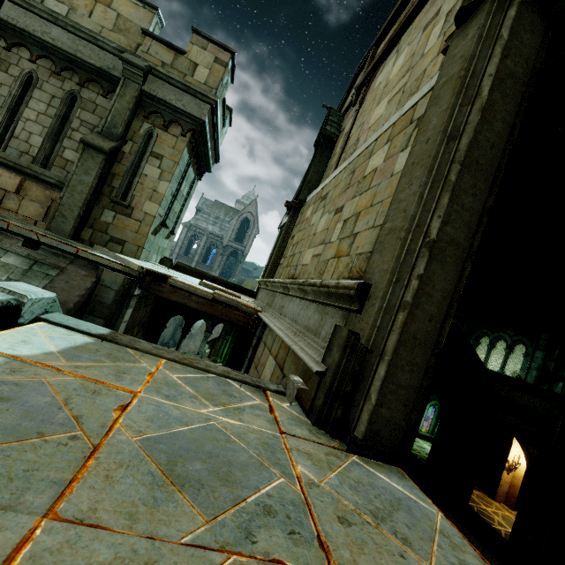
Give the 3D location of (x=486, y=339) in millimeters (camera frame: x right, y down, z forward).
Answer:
(23534, 6557, 32531)

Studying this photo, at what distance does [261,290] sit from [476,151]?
7706 millimetres

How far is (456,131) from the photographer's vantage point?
2.50 metres

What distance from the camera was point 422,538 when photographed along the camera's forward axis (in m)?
1.50

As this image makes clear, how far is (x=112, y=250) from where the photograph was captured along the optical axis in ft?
24.8

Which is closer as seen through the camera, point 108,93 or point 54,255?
point 54,255

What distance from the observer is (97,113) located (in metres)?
7.52

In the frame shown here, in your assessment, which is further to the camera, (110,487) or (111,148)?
(111,148)

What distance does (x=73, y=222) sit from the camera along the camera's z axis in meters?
7.00

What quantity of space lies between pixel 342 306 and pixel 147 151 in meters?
7.58

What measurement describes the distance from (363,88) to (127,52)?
7.10 m

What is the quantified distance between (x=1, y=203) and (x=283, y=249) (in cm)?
767

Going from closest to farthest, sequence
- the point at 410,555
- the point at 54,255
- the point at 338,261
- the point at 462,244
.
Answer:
the point at 410,555
the point at 462,244
the point at 338,261
the point at 54,255

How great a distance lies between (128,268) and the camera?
6008 mm

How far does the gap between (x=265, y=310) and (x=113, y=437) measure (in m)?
5.75

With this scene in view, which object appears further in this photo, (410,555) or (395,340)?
(395,340)

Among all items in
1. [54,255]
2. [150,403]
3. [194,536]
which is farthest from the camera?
[54,255]

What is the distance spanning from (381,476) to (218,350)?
13684mm

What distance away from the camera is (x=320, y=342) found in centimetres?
336

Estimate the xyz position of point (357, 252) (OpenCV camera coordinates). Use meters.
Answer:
(1.08, -0.43, 4.09)

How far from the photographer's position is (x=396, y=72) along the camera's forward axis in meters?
6.71

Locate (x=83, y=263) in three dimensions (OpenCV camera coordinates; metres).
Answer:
(-4.19, -0.40, 5.94)

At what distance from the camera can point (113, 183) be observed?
7.65 meters
